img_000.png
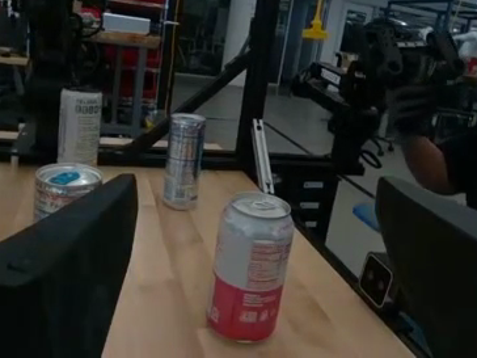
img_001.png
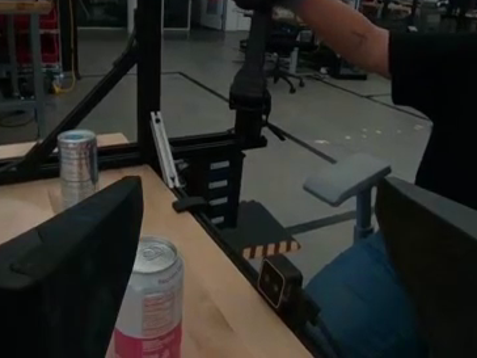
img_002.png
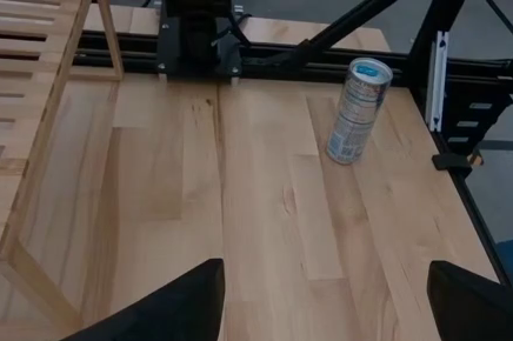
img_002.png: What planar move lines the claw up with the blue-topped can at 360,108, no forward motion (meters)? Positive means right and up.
0.060, 0.019
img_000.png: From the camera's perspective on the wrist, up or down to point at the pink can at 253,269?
down
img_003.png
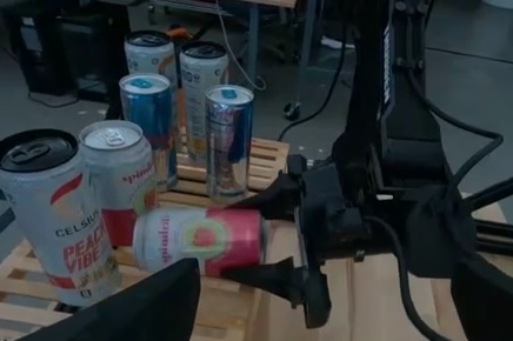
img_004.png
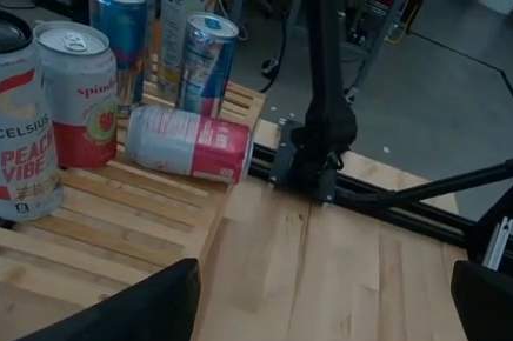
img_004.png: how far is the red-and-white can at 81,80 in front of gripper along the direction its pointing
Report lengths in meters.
0.235
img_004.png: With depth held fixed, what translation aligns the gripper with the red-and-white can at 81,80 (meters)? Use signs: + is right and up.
-0.193, 0.054
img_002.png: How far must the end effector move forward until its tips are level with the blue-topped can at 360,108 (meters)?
0.383
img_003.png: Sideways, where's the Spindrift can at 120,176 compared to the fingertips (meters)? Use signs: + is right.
-0.179
